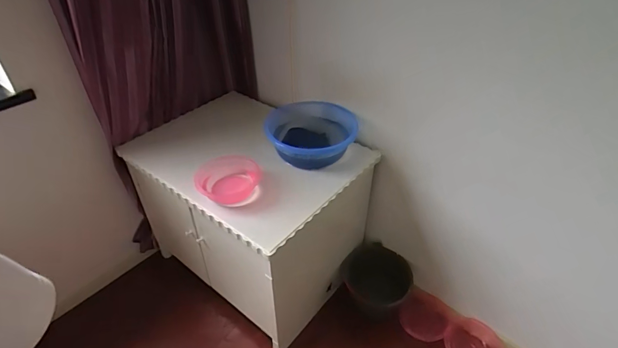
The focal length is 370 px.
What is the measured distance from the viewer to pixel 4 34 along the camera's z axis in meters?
1.07

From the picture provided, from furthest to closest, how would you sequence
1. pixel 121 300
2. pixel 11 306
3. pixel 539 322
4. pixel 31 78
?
pixel 121 300
pixel 539 322
pixel 31 78
pixel 11 306

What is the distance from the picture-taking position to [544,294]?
1469 mm

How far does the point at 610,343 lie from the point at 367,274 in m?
0.90

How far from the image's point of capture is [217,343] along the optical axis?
1525mm

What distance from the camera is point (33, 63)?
1135 mm

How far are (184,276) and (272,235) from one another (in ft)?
2.70

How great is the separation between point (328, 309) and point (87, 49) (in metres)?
1.34

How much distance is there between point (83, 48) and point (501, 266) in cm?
176.3

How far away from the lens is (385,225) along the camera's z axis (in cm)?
165.8

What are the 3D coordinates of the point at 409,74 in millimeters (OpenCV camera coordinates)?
(392, -386, 1442)

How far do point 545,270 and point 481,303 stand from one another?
279 mm

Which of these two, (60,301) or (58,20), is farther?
(60,301)

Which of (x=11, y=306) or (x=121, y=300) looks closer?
(x=11, y=306)

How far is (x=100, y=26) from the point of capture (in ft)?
3.97

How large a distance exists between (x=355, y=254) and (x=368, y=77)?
0.78 m

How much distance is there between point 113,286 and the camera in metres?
1.70

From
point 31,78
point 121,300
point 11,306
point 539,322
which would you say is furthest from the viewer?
point 121,300

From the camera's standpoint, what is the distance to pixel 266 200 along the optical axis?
120.0 cm

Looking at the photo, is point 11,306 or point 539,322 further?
point 539,322

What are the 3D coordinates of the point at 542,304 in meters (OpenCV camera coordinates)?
(0.921, 0.514, 1.463)

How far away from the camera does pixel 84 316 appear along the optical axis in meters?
1.59

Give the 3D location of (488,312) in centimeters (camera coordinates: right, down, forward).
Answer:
(73.9, 56.8, 152.3)
